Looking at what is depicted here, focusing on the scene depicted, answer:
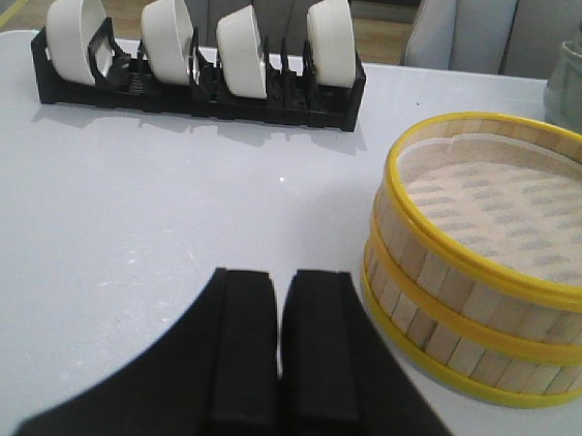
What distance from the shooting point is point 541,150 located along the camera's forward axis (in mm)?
474

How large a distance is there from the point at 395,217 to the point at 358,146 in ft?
0.951

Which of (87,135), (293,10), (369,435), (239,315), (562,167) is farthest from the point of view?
(293,10)

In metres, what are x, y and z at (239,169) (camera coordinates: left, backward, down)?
(0.060, -0.581, -0.056)

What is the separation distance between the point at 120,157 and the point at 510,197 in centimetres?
40.5

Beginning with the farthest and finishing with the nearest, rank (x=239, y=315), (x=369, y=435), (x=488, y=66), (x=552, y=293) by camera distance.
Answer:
(x=488, y=66)
(x=552, y=293)
(x=239, y=315)
(x=369, y=435)

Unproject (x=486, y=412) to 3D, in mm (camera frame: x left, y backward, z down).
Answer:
(-146, -393, 145)

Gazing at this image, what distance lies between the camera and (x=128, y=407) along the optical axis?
0.070 meters

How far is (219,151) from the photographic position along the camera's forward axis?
0.604m

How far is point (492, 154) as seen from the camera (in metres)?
0.475

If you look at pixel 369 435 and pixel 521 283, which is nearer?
pixel 369 435

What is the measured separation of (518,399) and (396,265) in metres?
0.132

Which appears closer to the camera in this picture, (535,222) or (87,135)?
(535,222)

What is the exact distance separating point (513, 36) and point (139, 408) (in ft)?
3.740

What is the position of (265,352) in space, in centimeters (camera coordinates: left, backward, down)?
(0.4, -8.7, 2.3)

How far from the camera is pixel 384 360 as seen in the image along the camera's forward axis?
0.291 feet

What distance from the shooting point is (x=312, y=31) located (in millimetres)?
633

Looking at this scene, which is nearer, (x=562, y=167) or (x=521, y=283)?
(x=521, y=283)

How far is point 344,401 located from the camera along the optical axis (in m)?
0.078

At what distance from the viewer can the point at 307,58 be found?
710mm

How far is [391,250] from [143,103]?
1.312 ft

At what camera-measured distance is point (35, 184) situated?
1.686 ft

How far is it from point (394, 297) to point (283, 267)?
0.365 ft
